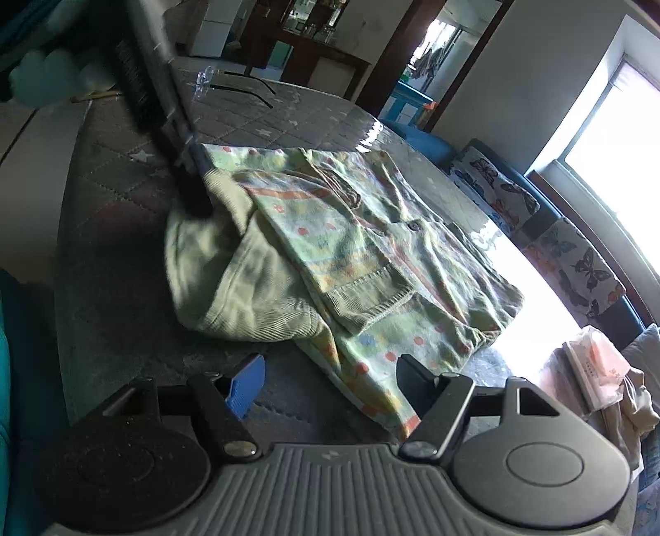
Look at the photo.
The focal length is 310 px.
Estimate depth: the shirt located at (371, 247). 27.8 centimeters.
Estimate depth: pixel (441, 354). 22.7 centimeters.
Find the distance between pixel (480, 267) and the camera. 38.7 centimeters.
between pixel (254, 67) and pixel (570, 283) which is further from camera Pixel (254, 67).
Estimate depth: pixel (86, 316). 13.5 centimeters.
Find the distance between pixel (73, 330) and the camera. 12.6 centimeters.
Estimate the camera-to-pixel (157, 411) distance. 6.3 centimeters.
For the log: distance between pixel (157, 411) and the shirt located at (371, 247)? 24.0 centimeters.
